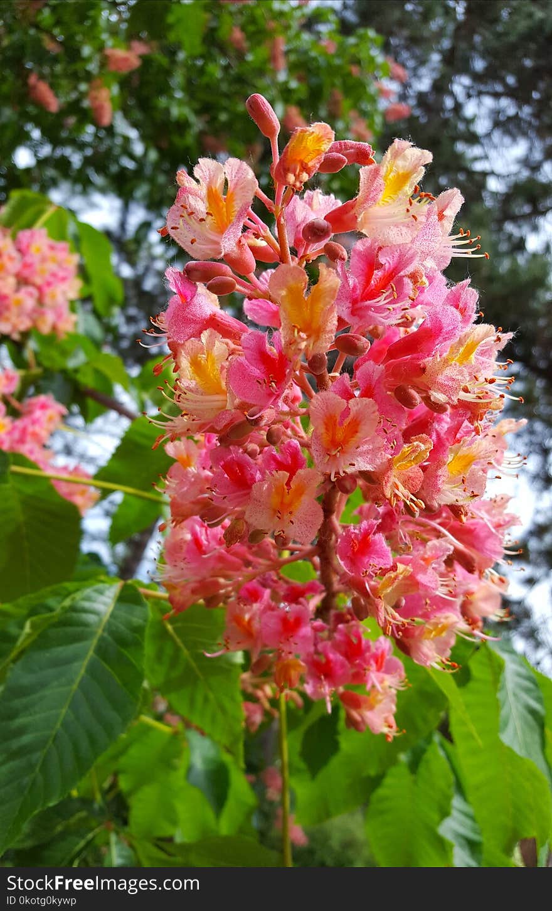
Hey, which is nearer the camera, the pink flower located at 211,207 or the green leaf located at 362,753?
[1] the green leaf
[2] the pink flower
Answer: 2
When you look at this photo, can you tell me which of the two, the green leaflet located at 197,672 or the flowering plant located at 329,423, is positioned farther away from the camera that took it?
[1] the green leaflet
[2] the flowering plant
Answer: 1
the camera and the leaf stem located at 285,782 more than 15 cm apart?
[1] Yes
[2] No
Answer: 1
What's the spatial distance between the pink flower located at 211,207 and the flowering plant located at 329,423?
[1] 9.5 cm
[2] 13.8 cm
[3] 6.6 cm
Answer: 3
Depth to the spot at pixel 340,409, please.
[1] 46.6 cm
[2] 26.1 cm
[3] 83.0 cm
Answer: 2
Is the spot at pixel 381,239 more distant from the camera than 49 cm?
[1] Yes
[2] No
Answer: 2
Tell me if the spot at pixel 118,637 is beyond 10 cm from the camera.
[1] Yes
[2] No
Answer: 1
